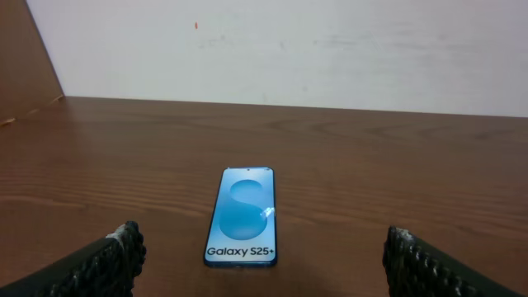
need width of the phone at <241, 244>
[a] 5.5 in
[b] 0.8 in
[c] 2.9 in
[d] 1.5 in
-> c
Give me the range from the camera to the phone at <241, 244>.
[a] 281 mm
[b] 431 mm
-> a
